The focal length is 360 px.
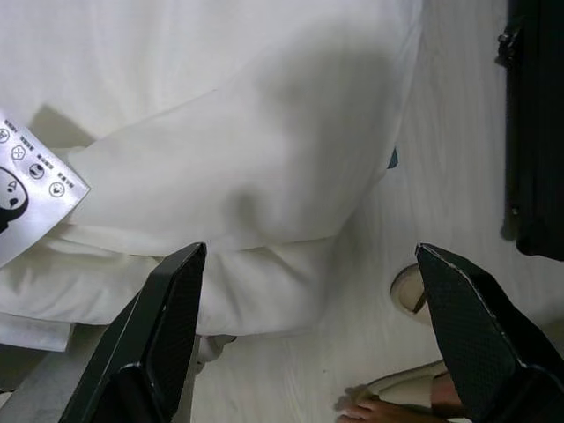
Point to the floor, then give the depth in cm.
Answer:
(458, 202), 64.2 cm

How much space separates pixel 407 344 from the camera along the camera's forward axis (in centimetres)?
65.1

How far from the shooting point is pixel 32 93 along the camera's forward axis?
5.96 inches

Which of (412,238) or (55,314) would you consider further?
(412,238)

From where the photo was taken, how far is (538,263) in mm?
651

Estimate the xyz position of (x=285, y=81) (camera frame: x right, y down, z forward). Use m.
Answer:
(0.002, -0.060, 0.168)

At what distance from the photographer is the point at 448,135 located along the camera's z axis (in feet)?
2.09

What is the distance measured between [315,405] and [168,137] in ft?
2.12

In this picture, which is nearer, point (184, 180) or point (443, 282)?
point (443, 282)

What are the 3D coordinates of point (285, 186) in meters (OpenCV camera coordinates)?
(0.003, -0.012, 0.193)

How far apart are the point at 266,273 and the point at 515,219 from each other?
60.3cm

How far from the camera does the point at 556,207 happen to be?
51.0 centimetres

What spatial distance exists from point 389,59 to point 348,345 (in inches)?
22.64

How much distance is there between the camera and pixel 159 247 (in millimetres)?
182

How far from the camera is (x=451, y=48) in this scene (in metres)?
0.64

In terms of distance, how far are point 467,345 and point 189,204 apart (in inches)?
5.27

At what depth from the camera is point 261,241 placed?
20.7cm
